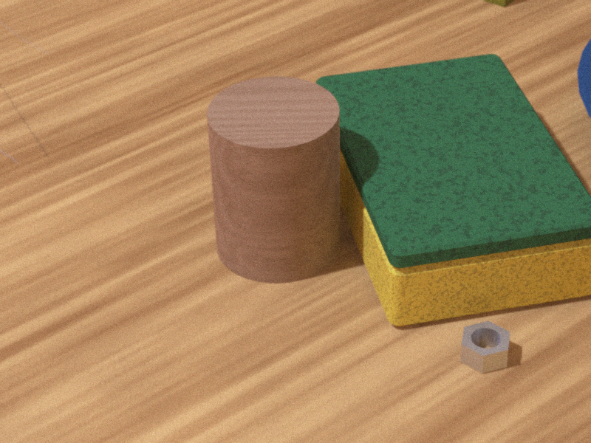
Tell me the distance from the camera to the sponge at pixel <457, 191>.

Its depth is about 41.5 cm.

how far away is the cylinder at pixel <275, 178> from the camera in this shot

Somewhere near 40.5 cm.

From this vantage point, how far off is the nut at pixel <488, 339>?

Depth: 40.2 cm.

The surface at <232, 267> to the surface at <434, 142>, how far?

Around 7.2 cm.

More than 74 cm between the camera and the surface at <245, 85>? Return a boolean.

false

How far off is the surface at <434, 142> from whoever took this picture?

It's about 43.6 cm away.

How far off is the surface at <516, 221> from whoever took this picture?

The camera is 40.3 cm from the surface at <516, 221>.

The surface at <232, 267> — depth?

Roughly 43.2 cm.

